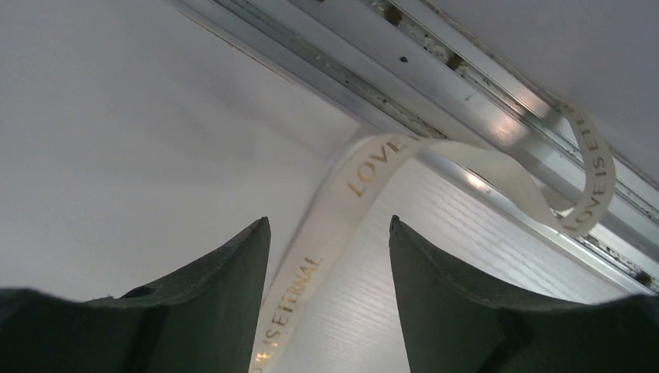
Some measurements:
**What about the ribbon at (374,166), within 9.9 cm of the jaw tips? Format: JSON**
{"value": true}

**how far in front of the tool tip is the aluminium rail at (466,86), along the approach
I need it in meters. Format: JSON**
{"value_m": 0.060}

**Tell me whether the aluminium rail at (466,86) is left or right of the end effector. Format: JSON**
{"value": "right"}

